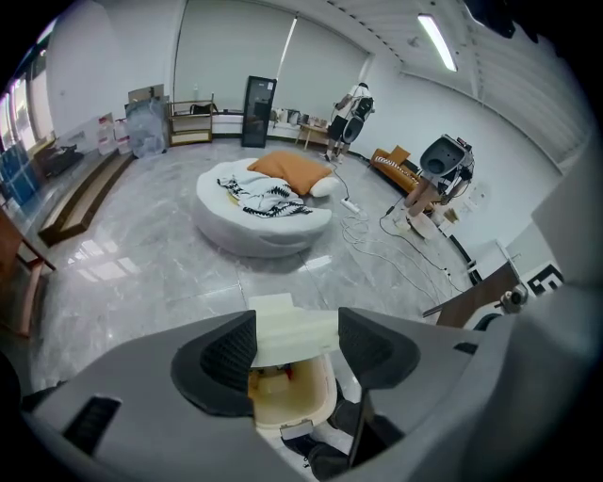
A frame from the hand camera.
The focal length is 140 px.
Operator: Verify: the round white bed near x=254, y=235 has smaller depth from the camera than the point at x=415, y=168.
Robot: yes
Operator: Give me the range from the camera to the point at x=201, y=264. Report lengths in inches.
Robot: around 27 in
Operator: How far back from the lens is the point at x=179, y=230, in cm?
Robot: around 77 cm
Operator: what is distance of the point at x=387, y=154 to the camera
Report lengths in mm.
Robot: around 2781 mm
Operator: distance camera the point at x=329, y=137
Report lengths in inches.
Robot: around 88 in
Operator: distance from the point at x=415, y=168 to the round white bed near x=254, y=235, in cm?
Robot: around 372 cm
